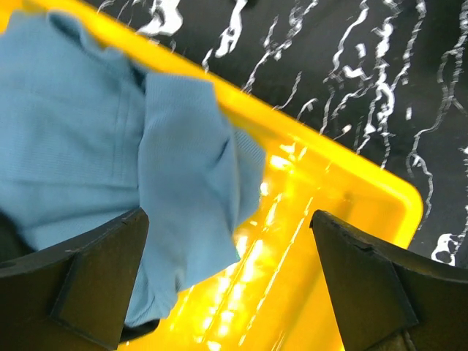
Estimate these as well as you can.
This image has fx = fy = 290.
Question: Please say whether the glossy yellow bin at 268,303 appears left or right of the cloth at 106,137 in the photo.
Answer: right

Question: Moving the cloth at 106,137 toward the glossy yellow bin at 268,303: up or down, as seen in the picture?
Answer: down

